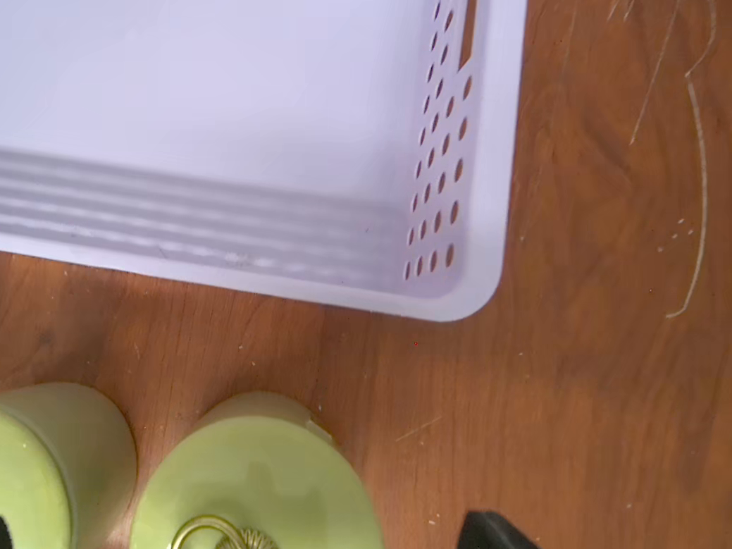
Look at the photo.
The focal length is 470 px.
**Question:** depth from camera for the point at [585, 300]
I need it in centimetres. Roughly is fine.
**Answer:** Roughly 26cm.

**Question:** Give me the depth of the point at [654, 145]. I need it in centimetres. Roughly is fine.
**Answer:** Roughly 28cm from the viewpoint.

**Question:** Tell me how far into the scene the point at [697, 430] sits, measured from the camera. I need it in centimetres. Roughly is fine.
**Answer:** Depth: 26cm.

